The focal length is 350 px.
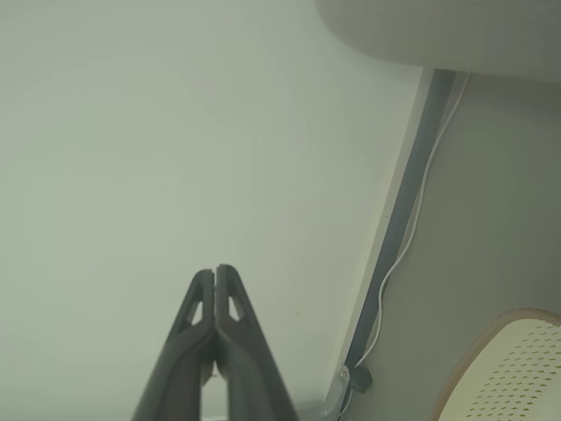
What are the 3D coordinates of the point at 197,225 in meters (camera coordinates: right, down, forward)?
(-0.169, 0.029, 0.693)

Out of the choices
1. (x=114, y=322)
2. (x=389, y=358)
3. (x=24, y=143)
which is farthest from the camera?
(x=389, y=358)

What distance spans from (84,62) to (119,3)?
100 millimetres

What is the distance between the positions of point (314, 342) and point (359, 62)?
667 mm

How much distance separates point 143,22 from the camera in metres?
0.528

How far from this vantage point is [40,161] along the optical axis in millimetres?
550

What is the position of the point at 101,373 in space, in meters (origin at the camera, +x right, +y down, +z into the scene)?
(-0.442, 0.406, 0.773)

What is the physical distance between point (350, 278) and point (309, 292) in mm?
104

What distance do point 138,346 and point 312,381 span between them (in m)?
0.522

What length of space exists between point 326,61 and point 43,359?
873mm

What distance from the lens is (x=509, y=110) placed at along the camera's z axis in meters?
0.611

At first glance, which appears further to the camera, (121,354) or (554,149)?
(121,354)

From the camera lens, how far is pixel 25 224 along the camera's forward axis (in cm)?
58.1

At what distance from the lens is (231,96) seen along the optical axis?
0.615 meters

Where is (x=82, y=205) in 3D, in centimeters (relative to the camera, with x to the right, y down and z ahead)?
(-36.9, -1.3, 60.3)

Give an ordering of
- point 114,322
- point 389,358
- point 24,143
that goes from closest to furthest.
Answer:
point 24,143 < point 114,322 < point 389,358

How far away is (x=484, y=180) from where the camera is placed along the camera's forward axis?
65.3cm

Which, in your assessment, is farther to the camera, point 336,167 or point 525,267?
point 336,167

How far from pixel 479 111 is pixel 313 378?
76.4 cm

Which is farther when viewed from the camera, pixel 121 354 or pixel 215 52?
pixel 121 354

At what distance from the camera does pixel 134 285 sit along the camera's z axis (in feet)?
2.310

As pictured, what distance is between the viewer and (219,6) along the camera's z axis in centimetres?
55.6

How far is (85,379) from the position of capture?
0.766 m
